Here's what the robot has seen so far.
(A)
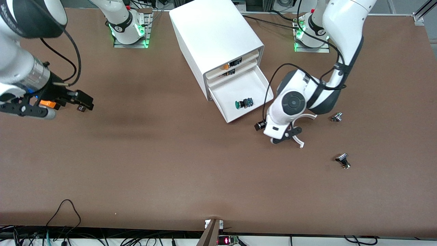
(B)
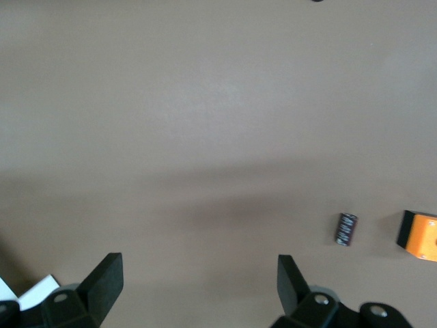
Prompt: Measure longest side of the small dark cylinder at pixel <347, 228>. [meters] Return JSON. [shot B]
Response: {"estimate_m": 0.064}

